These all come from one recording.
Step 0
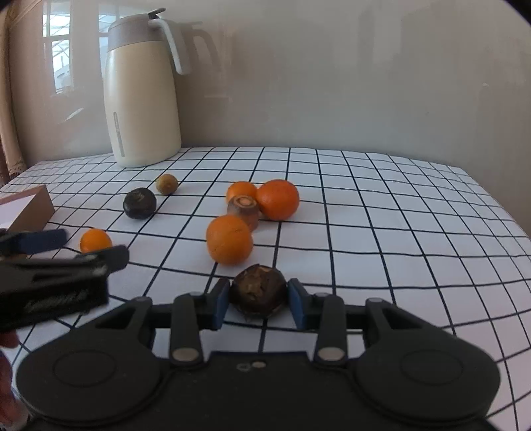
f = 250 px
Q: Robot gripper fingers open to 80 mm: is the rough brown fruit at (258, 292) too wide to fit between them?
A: No
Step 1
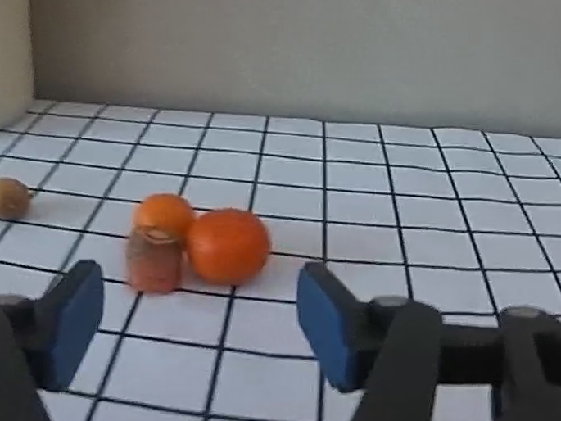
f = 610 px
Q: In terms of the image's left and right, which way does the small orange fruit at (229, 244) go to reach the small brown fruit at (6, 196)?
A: left
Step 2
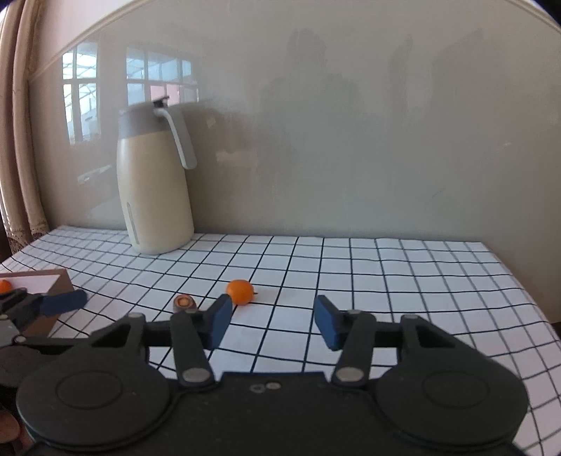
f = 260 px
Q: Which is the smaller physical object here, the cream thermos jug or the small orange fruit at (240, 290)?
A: small orange fruit
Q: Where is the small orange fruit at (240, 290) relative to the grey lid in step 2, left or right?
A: right
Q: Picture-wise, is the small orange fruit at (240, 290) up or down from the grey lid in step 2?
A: down
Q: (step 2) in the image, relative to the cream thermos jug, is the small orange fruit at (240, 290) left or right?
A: right
